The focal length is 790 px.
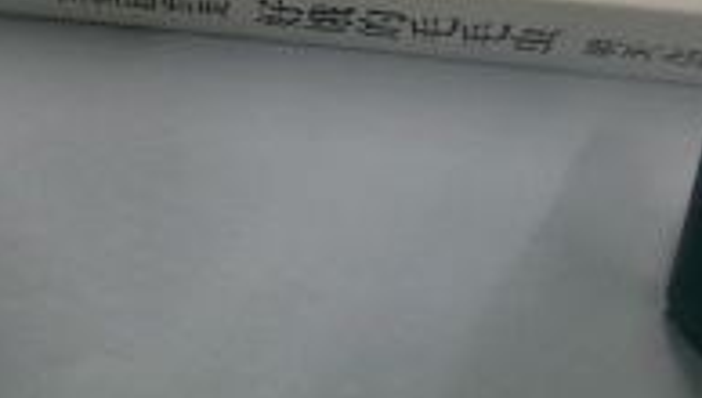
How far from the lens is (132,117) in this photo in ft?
0.346

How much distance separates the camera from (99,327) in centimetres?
9.4

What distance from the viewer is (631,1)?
107 millimetres

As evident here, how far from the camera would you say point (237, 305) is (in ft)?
0.322

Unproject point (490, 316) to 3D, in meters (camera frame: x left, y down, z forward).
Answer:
(-0.017, 0.015, 0.102)

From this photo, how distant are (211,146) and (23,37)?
0.108 feet

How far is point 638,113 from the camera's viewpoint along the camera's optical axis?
0.118 metres

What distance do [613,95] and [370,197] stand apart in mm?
40

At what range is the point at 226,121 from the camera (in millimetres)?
107

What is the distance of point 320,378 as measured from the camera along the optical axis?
96 mm

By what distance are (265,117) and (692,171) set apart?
0.193ft

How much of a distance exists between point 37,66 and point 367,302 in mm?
56

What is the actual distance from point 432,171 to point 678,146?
0.035 m

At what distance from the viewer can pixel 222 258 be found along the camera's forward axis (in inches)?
3.94

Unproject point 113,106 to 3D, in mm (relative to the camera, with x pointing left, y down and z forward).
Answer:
(33, -13, 106)

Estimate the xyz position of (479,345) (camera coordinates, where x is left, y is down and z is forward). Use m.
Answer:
(-0.015, 0.018, 0.100)

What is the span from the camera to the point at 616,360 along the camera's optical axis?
10.2 cm

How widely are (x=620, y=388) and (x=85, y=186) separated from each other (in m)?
0.071
